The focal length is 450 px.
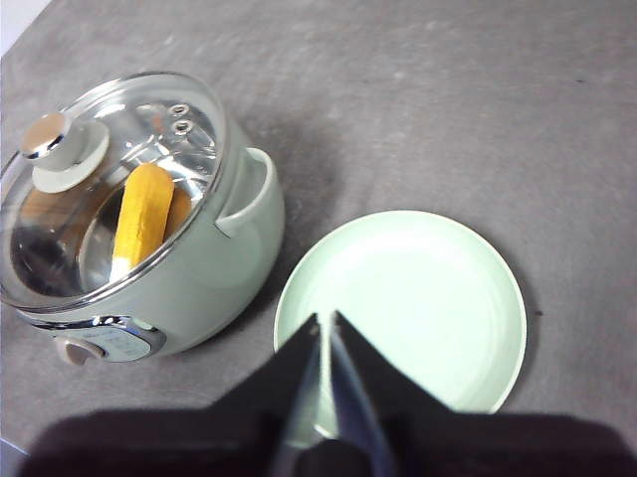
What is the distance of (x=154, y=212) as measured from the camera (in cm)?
42.9

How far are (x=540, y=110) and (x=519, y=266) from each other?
0.17 metres

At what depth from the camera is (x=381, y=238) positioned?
0.41 meters

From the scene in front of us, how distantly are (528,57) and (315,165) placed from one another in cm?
25.4

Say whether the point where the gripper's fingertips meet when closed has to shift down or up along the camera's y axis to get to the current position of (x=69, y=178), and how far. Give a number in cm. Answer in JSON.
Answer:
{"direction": "up", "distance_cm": 7.1}

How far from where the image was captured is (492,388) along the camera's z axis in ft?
1.05

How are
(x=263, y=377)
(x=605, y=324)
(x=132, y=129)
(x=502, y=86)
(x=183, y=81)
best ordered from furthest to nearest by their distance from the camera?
(x=502, y=86) > (x=132, y=129) > (x=183, y=81) > (x=605, y=324) > (x=263, y=377)

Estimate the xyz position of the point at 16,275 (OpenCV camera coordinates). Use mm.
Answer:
(-249, 31, 361)

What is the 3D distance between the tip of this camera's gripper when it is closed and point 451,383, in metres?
0.24

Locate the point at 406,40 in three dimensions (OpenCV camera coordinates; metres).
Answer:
(0.099, -0.243, 0.556)

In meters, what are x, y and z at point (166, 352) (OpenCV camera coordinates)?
(-0.138, 0.100, 0.388)

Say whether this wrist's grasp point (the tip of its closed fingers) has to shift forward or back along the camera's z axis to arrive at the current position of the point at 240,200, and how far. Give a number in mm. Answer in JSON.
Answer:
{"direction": "forward", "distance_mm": 219}

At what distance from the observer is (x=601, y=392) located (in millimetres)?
312

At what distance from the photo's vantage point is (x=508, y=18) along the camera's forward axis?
0.52 m

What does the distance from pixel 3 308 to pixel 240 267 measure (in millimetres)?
356

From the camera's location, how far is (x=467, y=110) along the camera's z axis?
47.1 cm

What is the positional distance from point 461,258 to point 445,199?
0.237 feet

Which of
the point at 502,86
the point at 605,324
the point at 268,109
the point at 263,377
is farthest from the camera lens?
the point at 268,109

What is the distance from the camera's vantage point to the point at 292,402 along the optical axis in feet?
0.27

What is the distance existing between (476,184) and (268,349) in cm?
24.7

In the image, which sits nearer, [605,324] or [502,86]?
[605,324]

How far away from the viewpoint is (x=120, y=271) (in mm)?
393

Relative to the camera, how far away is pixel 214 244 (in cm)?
34.4

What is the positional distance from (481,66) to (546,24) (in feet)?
0.28

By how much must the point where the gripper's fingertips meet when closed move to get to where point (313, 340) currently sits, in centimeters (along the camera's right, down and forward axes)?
(-0.3, -0.1, -2.6)

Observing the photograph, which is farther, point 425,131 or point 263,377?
point 425,131

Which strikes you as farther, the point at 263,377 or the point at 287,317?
the point at 287,317
